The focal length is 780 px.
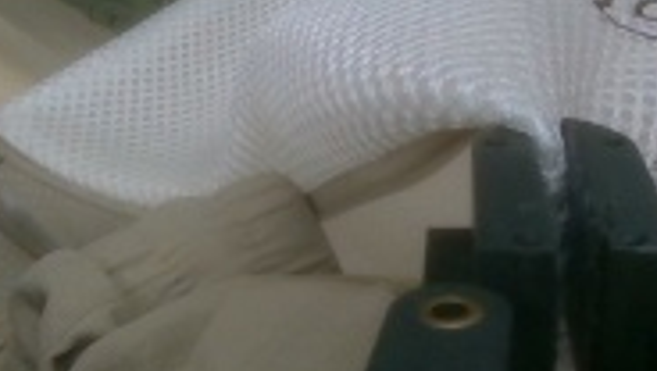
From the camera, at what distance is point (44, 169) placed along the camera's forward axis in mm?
218

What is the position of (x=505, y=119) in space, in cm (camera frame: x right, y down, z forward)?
(2.7, -1.0, 11.4)

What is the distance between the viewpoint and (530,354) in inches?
3.08

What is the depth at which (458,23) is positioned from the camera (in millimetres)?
148

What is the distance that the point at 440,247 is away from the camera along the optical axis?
86 millimetres

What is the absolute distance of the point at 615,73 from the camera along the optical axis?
0.471 feet

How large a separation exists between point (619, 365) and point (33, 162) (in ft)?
0.59

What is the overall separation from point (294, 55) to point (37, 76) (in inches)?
7.32

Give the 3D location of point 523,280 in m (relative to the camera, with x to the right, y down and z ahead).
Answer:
(0.020, 0.010, 0.078)

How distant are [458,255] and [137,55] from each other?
0.542ft

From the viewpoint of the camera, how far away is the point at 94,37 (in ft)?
1.07

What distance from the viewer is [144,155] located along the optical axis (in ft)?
0.71

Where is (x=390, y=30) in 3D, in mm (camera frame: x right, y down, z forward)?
(12, -30, 151)

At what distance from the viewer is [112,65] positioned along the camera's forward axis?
8.96 inches

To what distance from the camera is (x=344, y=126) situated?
0.15 m
